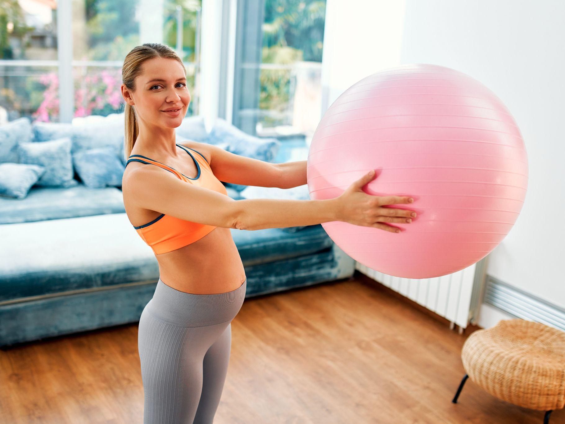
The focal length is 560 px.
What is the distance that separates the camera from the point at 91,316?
2.84 metres

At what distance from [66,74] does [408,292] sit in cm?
304

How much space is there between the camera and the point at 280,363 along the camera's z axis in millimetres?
2746

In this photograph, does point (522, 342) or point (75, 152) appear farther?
point (75, 152)

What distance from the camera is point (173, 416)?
4.69 feet

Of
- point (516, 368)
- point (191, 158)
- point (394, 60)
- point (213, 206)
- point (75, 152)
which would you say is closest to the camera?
point (213, 206)

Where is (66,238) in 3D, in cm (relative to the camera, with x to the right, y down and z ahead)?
(-115, 14, 296)

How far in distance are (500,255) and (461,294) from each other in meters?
0.28

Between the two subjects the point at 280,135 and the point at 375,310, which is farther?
the point at 280,135

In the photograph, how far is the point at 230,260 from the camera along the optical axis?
146 cm

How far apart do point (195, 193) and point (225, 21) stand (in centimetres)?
398

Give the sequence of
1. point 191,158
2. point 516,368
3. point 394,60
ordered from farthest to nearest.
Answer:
1. point 394,60
2. point 516,368
3. point 191,158

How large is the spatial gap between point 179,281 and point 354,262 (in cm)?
253

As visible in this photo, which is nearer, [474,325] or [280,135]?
[474,325]

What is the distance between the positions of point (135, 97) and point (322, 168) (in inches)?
19.4

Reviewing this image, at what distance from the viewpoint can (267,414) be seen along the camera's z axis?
2.36m

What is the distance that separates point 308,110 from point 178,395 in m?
3.07

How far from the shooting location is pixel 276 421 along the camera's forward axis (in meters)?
2.32

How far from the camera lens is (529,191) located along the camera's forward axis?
8.86ft

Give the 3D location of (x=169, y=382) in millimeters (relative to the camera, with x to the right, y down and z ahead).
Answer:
(-283, 427, 1396)

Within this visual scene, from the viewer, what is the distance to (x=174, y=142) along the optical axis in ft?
4.67

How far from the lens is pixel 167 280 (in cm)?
141

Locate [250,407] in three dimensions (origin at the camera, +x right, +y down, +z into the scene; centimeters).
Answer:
(-14, 84, 240)
